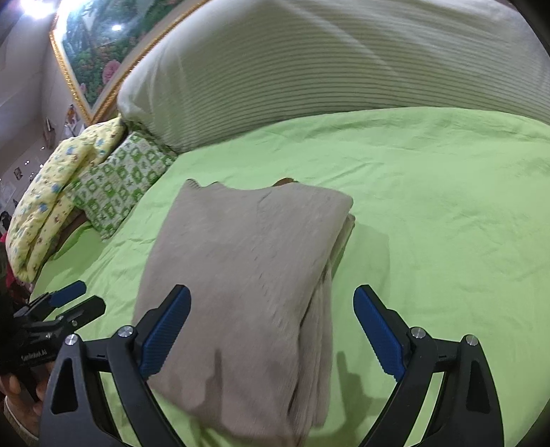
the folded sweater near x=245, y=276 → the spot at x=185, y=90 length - 44.5 centimetres
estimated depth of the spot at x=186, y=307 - 10.5 centimetres
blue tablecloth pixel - Blue tablecloth not visible
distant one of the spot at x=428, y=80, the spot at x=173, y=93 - The spot at x=173, y=93
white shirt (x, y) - Not in the image
